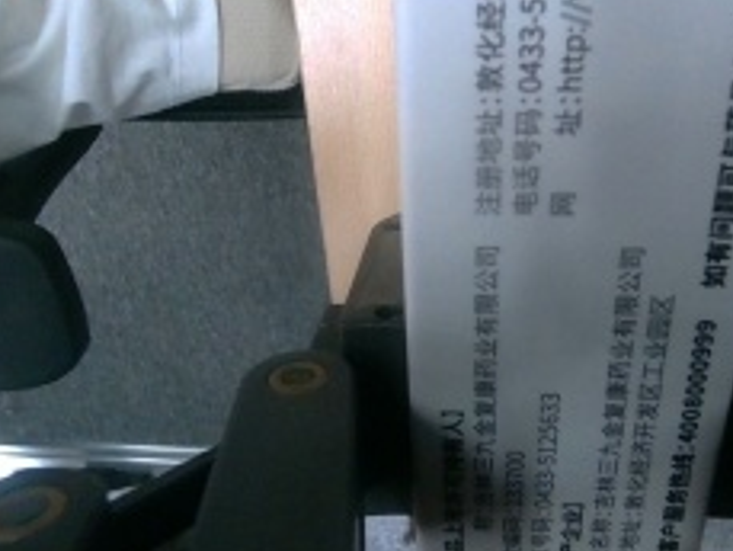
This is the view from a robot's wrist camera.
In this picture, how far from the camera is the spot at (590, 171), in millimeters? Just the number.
59
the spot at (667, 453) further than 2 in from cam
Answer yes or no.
yes
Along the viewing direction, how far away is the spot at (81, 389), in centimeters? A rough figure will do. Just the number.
123
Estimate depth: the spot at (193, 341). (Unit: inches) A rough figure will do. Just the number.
45
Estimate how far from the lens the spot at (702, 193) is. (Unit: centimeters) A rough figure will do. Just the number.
6
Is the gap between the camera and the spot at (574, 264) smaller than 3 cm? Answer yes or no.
no
